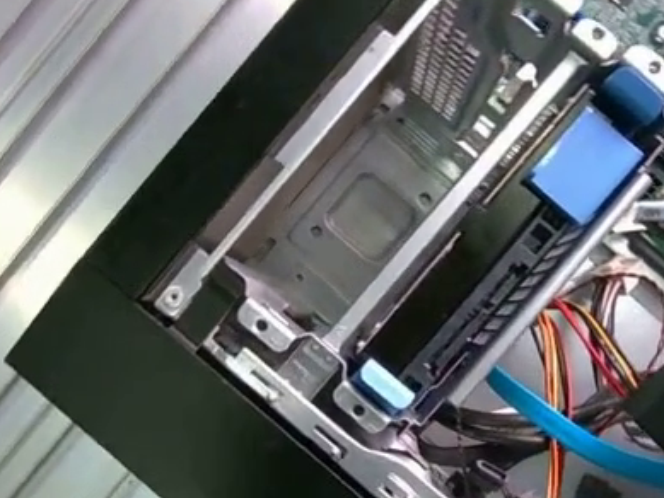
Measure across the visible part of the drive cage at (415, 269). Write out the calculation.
Real span ~ 13.8 cm
Endpoints: (286, 422), (614, 36)
Span in pixels = sqrt((614 - 286)**2 + (422 - 36)**2) = 507 px
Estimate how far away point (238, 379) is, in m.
0.180
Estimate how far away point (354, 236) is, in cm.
34.4
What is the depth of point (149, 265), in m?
0.175
